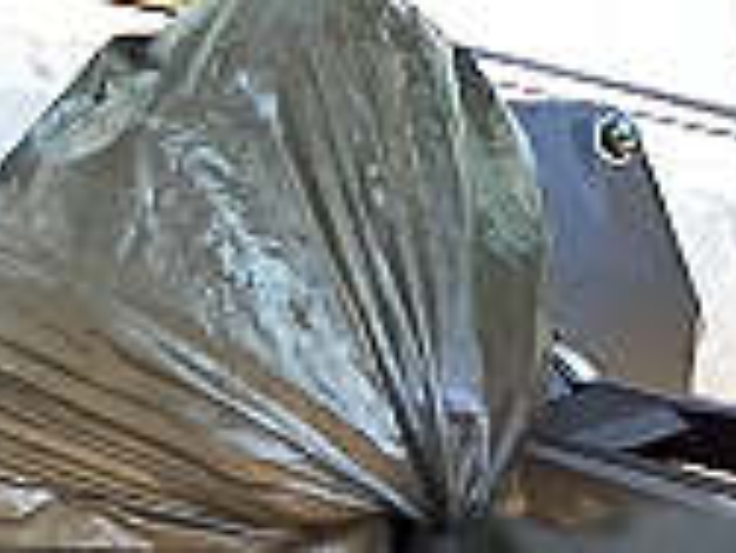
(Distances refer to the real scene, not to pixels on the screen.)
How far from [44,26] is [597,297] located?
29.17 inches

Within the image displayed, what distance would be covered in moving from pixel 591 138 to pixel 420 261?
0.53 metres

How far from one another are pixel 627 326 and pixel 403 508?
1.674 feet

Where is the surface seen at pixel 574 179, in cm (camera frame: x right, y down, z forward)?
(21.5, -10.3, 58.3)

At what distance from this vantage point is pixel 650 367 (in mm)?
563

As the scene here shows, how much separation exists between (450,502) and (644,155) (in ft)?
1.98

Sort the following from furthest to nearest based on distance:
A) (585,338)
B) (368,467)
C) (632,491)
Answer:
1. (585,338)
2. (632,491)
3. (368,467)

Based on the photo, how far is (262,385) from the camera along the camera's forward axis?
0.12 metres

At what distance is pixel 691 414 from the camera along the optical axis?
0.30 meters

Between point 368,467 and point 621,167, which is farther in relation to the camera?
point 621,167

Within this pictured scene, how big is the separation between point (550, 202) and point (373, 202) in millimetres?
466

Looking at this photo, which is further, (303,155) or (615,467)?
(615,467)

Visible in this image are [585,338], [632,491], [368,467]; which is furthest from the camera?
[585,338]

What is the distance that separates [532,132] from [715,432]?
0.38m

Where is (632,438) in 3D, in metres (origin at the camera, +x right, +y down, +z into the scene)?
(0.137, 0.084, 0.290)

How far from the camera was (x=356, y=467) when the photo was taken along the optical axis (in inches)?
4.74

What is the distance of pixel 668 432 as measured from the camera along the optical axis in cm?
29.7

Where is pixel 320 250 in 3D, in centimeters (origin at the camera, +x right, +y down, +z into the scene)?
(-1.2, -0.7, 13.6)

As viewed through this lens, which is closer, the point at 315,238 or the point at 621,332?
the point at 315,238

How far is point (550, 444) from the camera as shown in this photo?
258 millimetres

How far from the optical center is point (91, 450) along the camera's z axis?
12.9 cm

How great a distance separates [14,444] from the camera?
0.454ft

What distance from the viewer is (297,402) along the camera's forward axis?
0.400 feet
